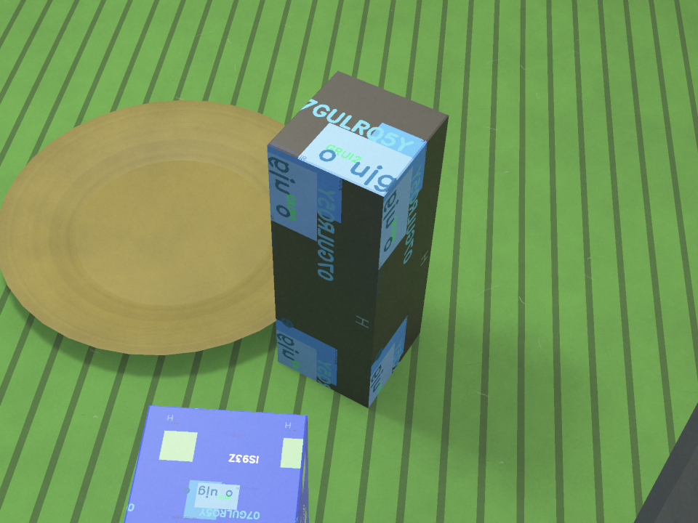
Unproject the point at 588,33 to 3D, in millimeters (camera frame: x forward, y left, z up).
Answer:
(920, -217, 207)

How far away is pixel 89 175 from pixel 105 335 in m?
0.160

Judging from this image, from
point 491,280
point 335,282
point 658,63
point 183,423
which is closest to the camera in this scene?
point 183,423

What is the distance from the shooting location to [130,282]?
71.5 cm

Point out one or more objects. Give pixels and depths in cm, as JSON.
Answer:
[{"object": "plate", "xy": [147, 229], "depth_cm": 74.8}]

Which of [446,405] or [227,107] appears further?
[227,107]

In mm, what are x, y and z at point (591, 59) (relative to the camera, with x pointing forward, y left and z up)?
(895, -213, 178)

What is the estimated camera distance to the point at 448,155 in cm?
81.2

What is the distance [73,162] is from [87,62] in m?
0.137

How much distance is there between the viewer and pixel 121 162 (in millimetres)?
788

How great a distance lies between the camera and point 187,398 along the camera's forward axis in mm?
660

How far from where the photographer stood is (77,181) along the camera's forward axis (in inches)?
30.34

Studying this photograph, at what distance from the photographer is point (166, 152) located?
797 mm

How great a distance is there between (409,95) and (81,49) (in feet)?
0.952

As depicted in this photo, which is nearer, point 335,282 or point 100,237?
point 335,282

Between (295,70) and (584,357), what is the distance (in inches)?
14.21

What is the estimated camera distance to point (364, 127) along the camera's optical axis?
538 millimetres

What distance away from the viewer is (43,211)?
747 millimetres
